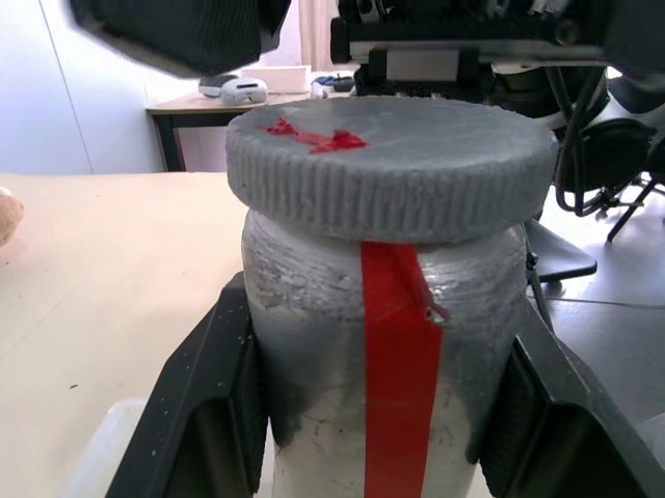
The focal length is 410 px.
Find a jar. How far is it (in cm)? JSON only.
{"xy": [311, 353], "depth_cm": 6.0}
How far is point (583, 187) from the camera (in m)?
0.295
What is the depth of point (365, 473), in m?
0.066
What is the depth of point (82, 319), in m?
0.317
